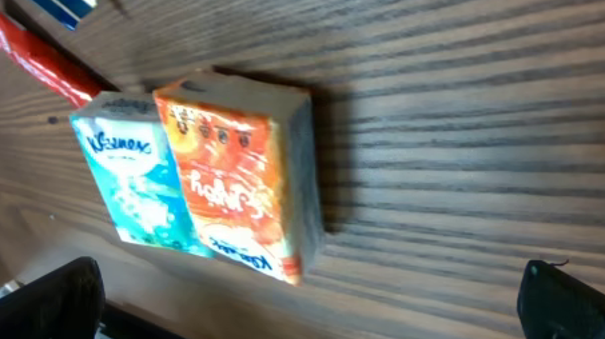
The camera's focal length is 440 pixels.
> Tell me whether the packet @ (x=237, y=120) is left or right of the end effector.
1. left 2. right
1.
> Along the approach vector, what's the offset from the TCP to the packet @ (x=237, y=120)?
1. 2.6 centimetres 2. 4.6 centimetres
2.
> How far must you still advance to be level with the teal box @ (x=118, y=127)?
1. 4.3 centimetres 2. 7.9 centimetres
2.
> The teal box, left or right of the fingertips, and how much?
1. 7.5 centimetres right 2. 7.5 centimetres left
2.
